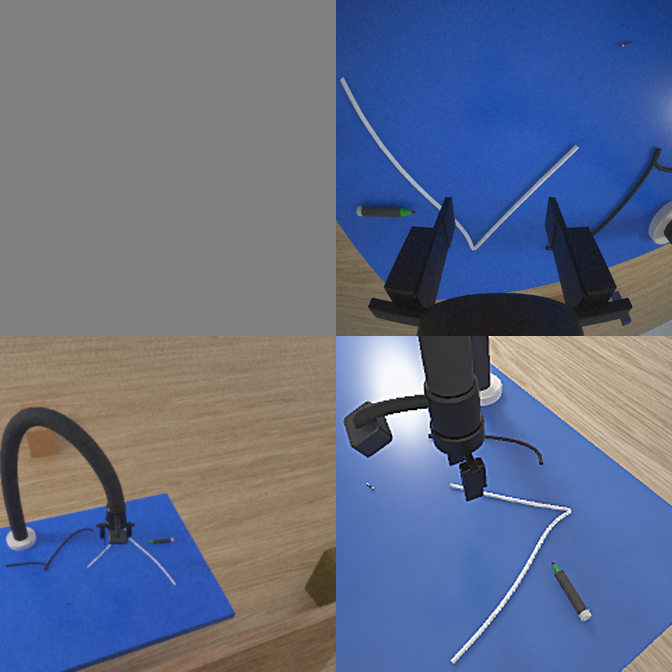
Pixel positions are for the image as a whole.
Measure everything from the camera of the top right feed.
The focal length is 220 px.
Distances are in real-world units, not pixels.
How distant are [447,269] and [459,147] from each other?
0.214 m

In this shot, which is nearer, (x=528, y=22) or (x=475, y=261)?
(x=528, y=22)

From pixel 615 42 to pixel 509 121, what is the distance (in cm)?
15.0

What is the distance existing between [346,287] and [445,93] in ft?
7.660

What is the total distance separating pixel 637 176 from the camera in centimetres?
27.1

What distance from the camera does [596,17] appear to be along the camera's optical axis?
182 mm

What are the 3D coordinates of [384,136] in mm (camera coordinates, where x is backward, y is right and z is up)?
(-227, -138, 36)

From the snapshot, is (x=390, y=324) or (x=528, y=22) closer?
(x=528, y=22)

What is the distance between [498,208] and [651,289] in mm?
2632

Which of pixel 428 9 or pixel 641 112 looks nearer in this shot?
pixel 428 9

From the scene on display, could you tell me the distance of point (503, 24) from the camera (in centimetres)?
18.4

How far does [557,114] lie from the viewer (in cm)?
22.8

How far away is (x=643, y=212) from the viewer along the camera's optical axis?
30.1cm

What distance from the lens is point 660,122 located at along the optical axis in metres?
0.236

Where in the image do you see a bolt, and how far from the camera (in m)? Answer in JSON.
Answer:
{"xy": [626, 44], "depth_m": 0.191}

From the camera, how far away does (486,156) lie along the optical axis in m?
0.246

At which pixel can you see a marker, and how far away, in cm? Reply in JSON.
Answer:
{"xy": [383, 212], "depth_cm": 25.7}

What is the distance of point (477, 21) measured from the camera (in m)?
0.181

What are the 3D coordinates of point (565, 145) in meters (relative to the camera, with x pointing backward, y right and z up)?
(-0.245, 0.070, 0.025)
